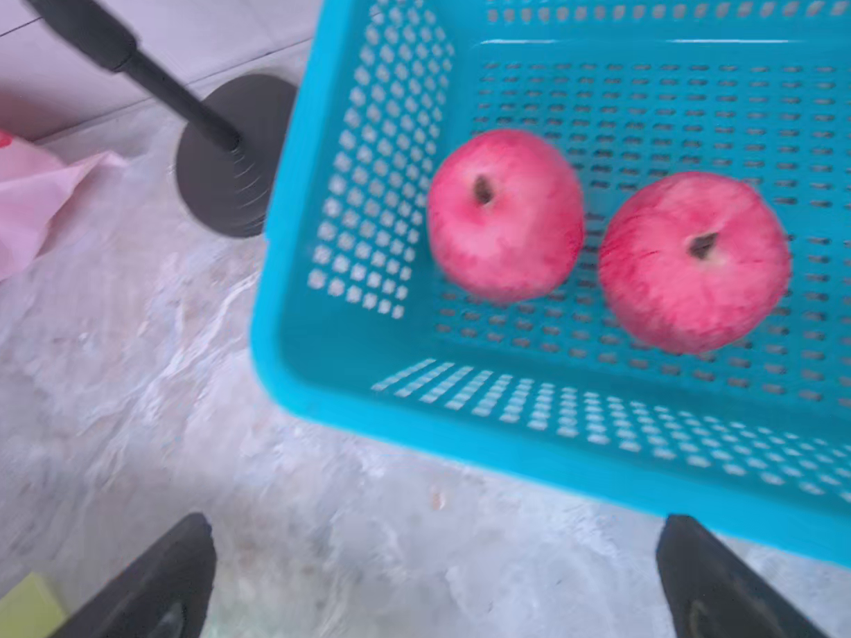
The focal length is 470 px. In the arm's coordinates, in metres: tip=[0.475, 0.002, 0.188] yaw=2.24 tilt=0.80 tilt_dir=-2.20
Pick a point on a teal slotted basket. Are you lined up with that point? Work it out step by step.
Teal slotted basket: at (827, 16)
Spot straight below the gripper: (524, 460)
Error right in the image ≈ 0.169 m
Error up in the image ≈ 0.208 m
Image right, in the arm's axes = (cos(yaw), sin(yaw)) = (cos(2.24), sin(2.24)) = (-0.620, 0.784)
Image up, in the arm's axes = (-sin(yaw), cos(yaw)) = (-0.784, -0.620)
Move = error right × image right + error up × image up = 0.169 × (-0.620, 0.784) + 0.208 × (-0.784, -0.620) = (-0.268, 0.004) m
Goal = tip + move = (0.475, 0.002) + (-0.268, 0.004) = (0.207, 0.006) m
Distance to move = √((-0.268)² + 0.004²) = 0.268 m
Lined up (within 0.02 m)? 0.268 ≥ 0.02, so no
